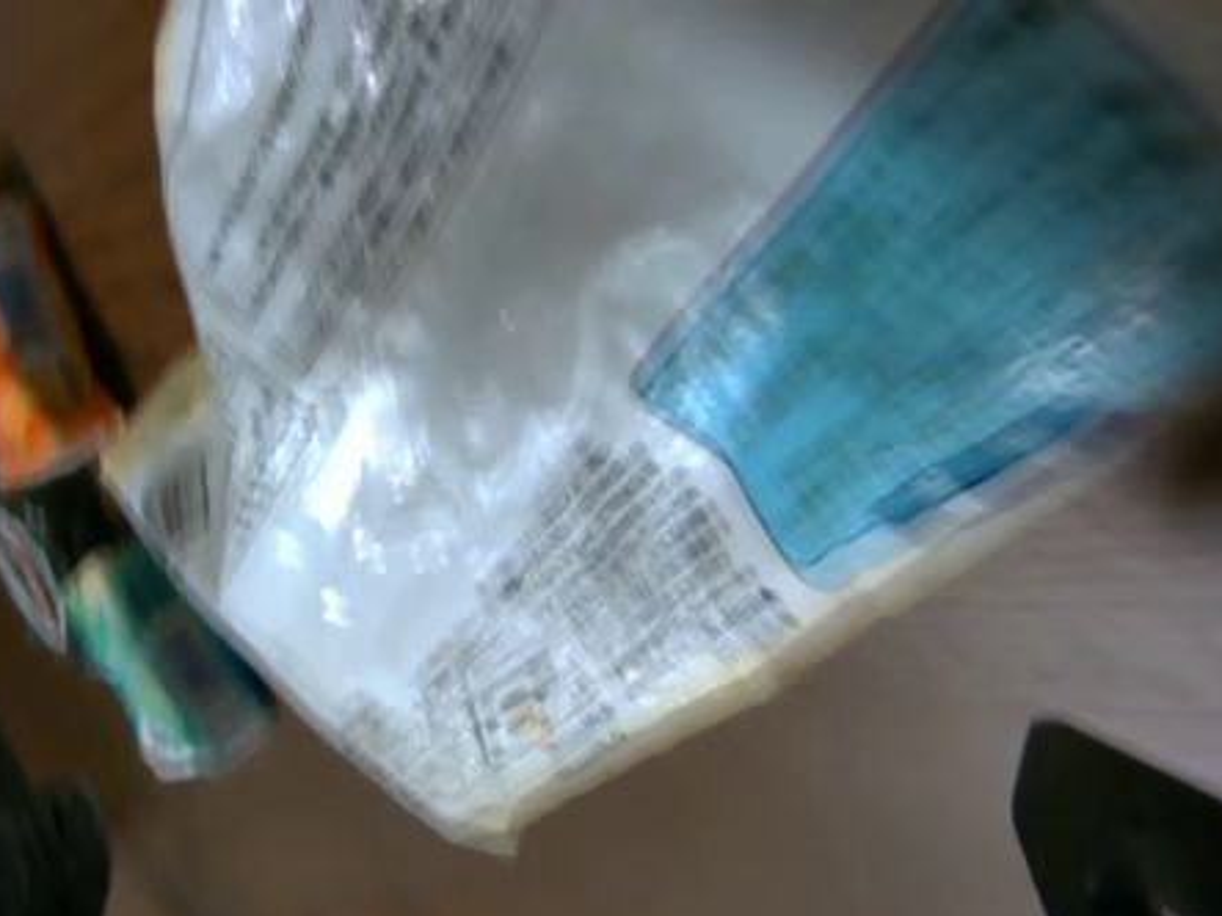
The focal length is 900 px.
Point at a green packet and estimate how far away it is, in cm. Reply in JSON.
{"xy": [194, 699], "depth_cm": 27.8}
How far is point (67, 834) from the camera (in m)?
0.09
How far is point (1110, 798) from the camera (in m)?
0.08
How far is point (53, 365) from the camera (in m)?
0.25
